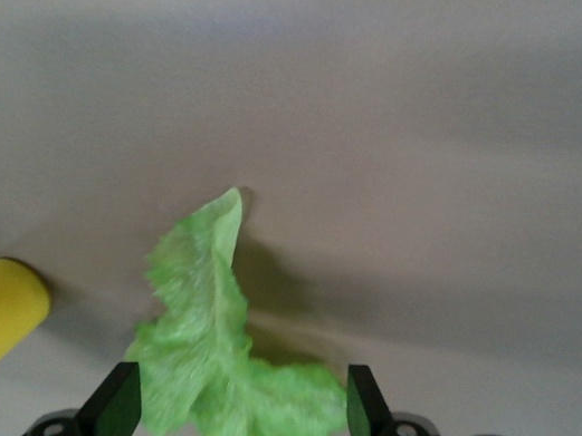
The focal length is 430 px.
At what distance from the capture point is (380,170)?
19.0cm

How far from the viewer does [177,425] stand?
0.24 metres

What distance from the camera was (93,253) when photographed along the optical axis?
9.53 inches

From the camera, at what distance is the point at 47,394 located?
0.31m

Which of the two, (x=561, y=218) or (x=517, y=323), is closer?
(x=561, y=218)

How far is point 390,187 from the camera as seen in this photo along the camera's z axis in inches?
7.57

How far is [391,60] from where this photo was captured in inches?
6.69

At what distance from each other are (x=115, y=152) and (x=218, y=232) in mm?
67

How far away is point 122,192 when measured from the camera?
0.22 meters

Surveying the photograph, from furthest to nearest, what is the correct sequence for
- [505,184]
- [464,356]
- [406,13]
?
[464,356] > [505,184] > [406,13]

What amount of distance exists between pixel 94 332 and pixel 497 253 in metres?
0.24

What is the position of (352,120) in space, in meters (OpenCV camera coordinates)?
(0.026, -0.041, 0.183)

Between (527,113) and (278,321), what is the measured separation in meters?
0.15

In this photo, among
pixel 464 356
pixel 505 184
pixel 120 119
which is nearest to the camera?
pixel 505 184

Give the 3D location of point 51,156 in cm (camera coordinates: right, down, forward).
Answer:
(-12.4, -3.2, 21.9)

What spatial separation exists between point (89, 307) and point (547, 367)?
25.7 centimetres

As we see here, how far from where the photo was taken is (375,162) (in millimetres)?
189

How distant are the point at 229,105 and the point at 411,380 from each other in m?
0.17

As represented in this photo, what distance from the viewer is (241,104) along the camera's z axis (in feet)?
0.62

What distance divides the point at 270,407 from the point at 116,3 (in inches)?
8.33

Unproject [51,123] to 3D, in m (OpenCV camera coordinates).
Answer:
(-0.119, -0.047, 0.210)

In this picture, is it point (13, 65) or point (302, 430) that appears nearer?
point (13, 65)

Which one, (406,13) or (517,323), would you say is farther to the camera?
(517,323)
